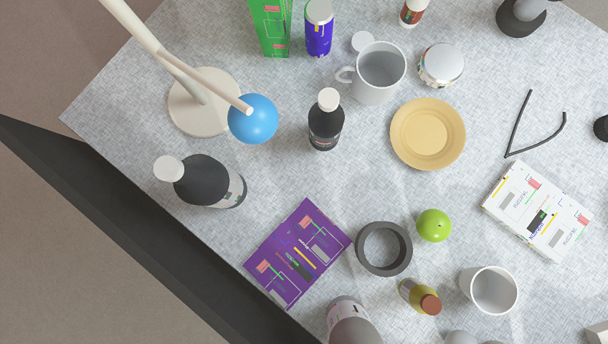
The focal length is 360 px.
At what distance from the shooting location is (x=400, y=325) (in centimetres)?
66.4

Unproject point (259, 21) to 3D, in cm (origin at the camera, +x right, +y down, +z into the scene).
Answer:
(-7.7, -25.7, 60.9)

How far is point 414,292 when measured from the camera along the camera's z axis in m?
0.585

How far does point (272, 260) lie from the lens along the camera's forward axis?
676 mm

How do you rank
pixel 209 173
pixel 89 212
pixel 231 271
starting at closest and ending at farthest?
pixel 209 173 → pixel 89 212 → pixel 231 271

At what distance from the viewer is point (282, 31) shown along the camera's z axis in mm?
636

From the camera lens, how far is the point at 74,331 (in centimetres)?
131.9

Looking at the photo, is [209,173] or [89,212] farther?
[89,212]

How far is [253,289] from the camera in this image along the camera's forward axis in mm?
795

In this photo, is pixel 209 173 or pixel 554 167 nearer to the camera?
pixel 209 173

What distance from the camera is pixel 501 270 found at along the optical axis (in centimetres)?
60.5

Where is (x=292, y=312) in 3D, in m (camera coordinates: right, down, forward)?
(-0.021, 0.265, 0.672)

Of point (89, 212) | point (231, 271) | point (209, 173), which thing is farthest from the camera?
point (231, 271)

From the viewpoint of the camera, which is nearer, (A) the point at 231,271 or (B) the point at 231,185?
(B) the point at 231,185

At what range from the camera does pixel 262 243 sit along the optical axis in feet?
2.234

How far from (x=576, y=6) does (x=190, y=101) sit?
5.254 ft

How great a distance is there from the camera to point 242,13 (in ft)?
2.482

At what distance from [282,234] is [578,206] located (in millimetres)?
559

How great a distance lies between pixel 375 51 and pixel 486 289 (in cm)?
49.2

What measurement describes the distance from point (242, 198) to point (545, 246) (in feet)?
1.880

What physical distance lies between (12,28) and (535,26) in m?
1.879

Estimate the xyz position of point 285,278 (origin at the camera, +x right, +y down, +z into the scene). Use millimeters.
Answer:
(-34, 201, 671)

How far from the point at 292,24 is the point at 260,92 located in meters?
0.162
